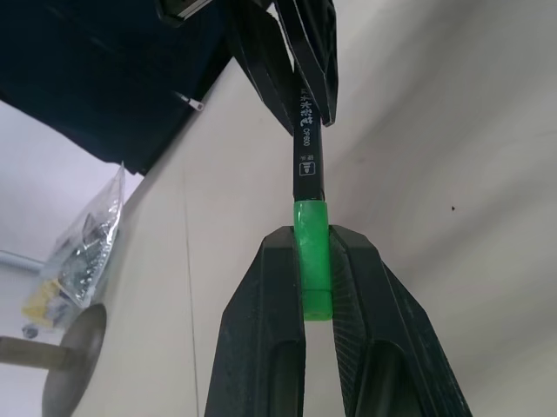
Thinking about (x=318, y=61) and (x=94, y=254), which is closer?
(x=318, y=61)

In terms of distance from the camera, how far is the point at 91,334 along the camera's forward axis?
0.480 meters

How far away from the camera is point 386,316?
0.063m

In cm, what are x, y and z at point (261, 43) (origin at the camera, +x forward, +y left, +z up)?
(12.3, 0.6, 6.0)

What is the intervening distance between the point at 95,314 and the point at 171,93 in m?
0.374

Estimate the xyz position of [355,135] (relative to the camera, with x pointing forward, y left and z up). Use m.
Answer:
(0.249, -0.056, 0.054)

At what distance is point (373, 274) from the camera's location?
0.231 ft

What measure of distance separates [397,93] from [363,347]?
21.5 cm

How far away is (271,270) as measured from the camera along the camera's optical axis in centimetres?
7.3

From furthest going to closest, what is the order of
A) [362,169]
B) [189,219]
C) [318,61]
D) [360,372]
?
[189,219] > [362,169] > [318,61] > [360,372]

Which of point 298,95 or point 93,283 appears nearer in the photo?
point 298,95

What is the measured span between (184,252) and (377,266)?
1.167ft

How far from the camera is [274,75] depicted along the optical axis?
0.124m

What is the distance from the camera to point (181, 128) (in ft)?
2.127

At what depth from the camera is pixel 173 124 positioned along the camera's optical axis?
0.621 meters

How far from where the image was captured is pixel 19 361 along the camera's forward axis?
458mm

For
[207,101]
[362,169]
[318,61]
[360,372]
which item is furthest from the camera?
[207,101]

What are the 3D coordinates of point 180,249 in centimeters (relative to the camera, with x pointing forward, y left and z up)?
(41.2, 11.8, -4.8)

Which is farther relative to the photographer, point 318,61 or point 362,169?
point 362,169

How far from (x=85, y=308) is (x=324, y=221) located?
1.857 feet

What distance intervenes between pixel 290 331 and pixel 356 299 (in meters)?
0.015

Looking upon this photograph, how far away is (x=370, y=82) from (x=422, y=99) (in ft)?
0.193

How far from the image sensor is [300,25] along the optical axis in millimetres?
109
